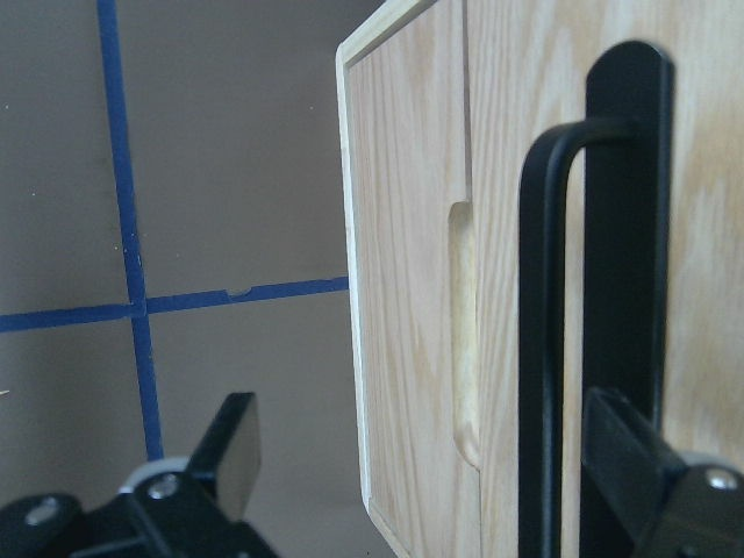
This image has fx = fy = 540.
### Does the end effector need a leftward or rightward shift to align with the handle at (623, 133)?
right

### Looking at this photo, what's the depth of the handle at (623, 133)? (in cm) Digits only.
14.5

